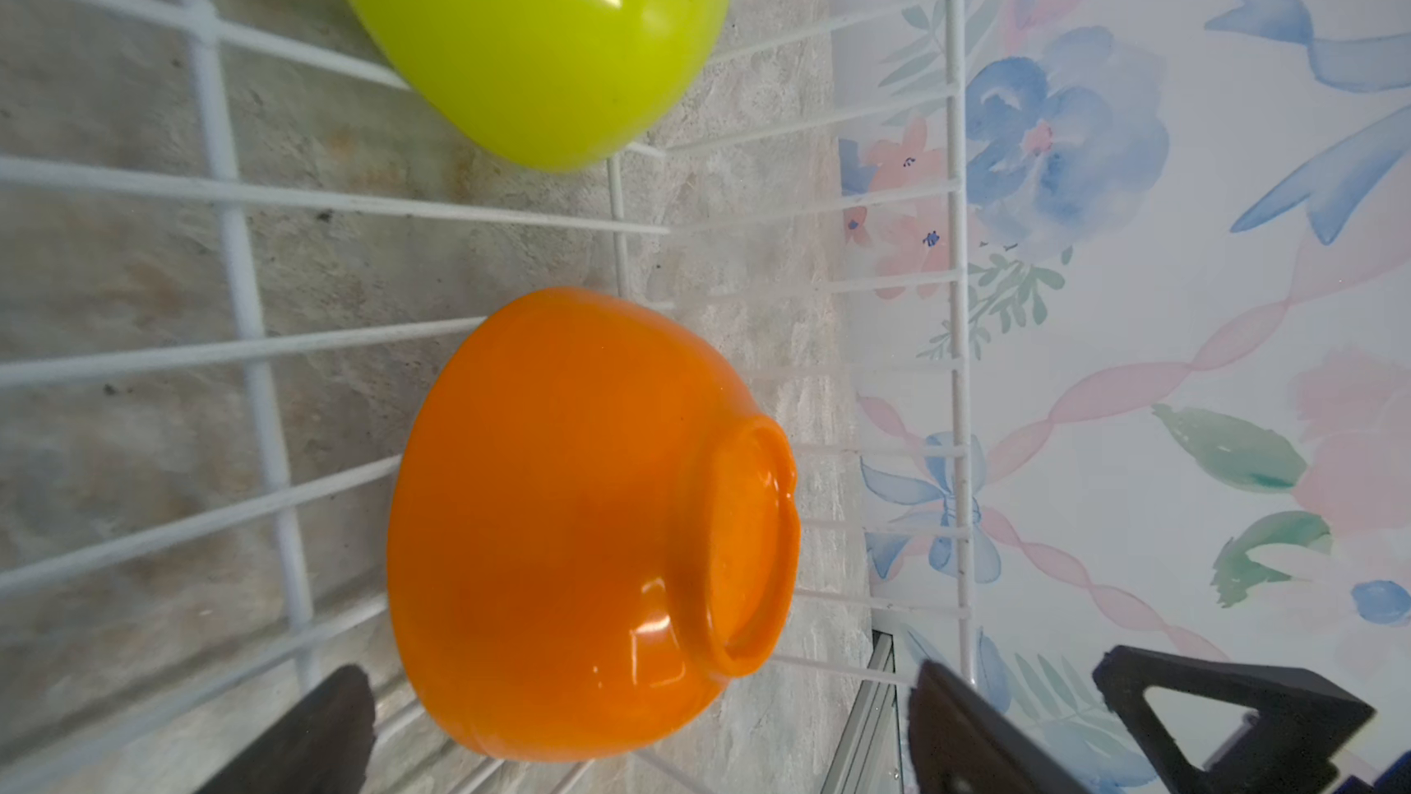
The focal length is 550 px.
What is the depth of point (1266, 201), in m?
0.38
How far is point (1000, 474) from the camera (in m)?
0.51
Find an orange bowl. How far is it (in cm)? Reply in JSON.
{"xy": [591, 520], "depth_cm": 10.4}
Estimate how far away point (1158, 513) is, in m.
0.45
